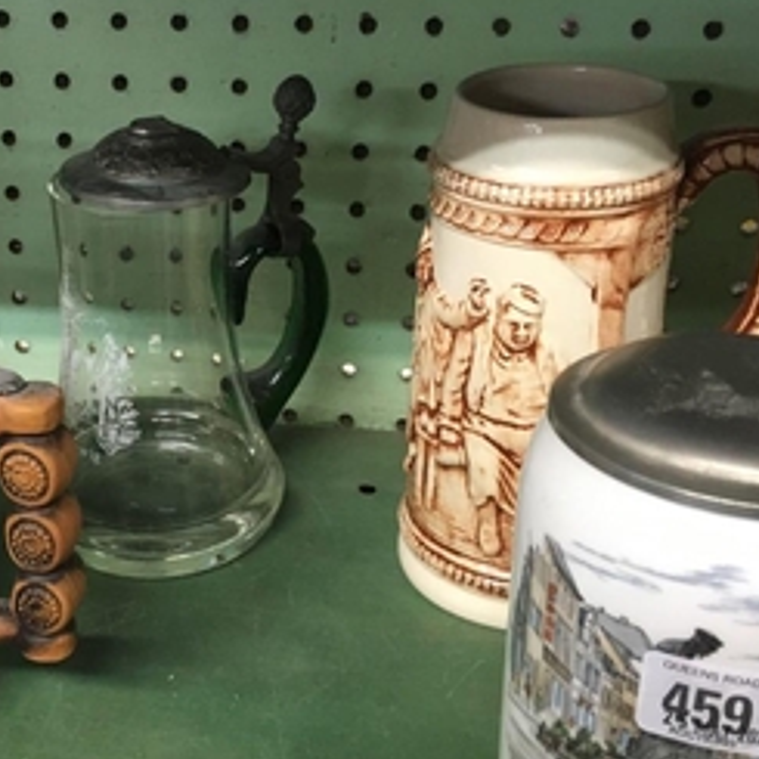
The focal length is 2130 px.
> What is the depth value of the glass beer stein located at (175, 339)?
approximately 74.3 centimetres
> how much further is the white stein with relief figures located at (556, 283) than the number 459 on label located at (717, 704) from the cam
approximately 11.1 centimetres
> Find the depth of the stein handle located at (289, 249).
approximately 70.1 centimetres
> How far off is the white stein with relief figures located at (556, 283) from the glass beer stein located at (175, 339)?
approximately 16.5 centimetres
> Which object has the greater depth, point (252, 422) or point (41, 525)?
point (252, 422)
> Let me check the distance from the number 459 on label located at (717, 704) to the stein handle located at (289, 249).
approximately 24.3 centimetres
